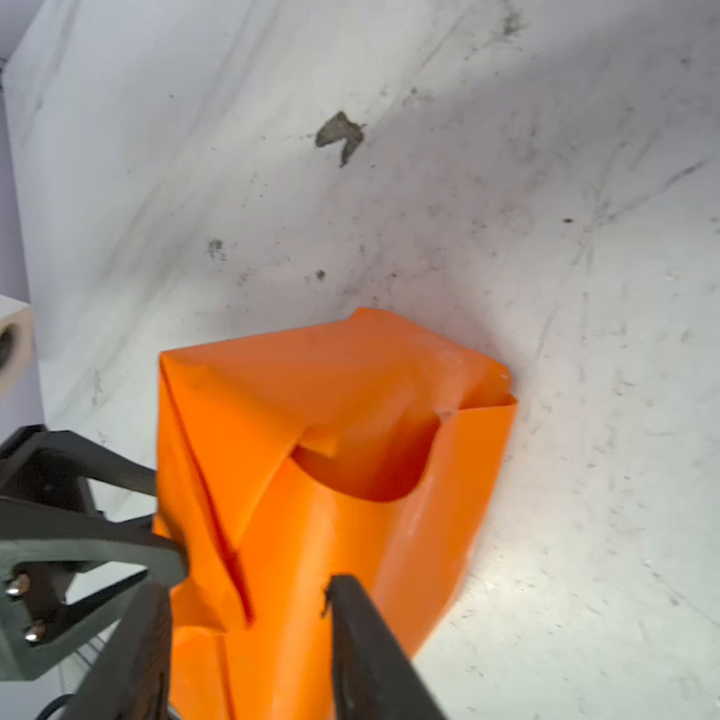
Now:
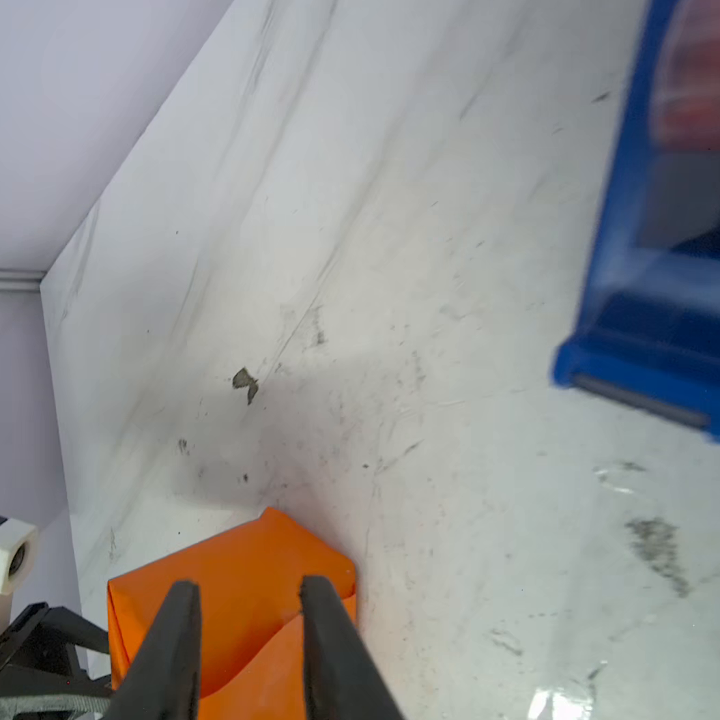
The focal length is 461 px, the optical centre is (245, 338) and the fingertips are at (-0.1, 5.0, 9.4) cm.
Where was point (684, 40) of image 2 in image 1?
out of view
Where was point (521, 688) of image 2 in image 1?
out of view
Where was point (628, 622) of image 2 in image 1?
out of view
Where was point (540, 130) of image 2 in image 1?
out of view
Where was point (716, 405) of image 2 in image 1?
out of view
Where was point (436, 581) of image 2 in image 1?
[684, 378]
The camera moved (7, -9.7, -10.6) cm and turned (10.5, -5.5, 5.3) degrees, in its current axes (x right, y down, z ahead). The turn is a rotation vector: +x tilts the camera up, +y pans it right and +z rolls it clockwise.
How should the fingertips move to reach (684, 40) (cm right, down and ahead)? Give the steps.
In image 1: out of view, so can't triangulate
Estimated depth ≈ 11.2 cm
Right of the camera ≈ 10.7 cm
Down from the camera ≈ -6.8 cm
From the fingertips = (right, down, depth) - fingertips = (10.7, -6.8, 11.2) - (-0.1, 5.0, 9.4) = (10.8, -11.8, 1.8) cm
Between the fingers? no
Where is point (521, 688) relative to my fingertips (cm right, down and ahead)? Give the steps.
In image 1: out of view, so can't triangulate
Estimated depth ≈ 22.0 cm
Right of the camera ≈ 13.2 cm
Down from the camera ≈ 15.7 cm
From the fingertips = (right, down, depth) - fingertips = (13.2, 15.7, 22.0) - (-0.1, 5.0, 9.4) = (13.3, 10.7, 12.6) cm
Between the fingers? no
